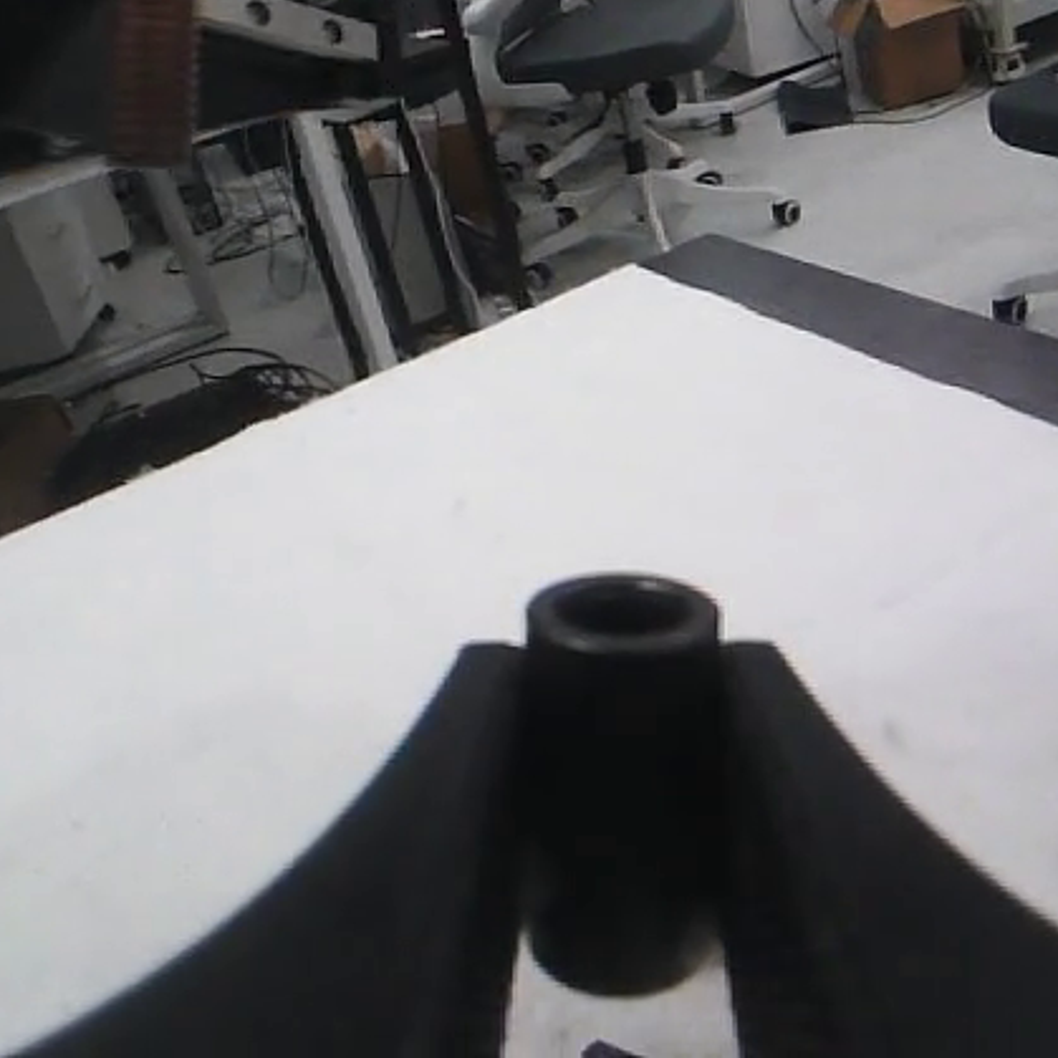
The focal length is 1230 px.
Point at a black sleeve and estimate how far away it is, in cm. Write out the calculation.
Location: (622, 857)
Edges: (623, 574), (623, 996)
Apparent size = 996 − 574 = 422 px
True size ≈ 3.7 cm
Depth = focal length × true size / apparent size = 1230 × 3.7 / 422 = 10.8 cm
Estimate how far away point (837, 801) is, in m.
0.087
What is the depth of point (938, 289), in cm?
247.5
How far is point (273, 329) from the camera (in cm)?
299.7
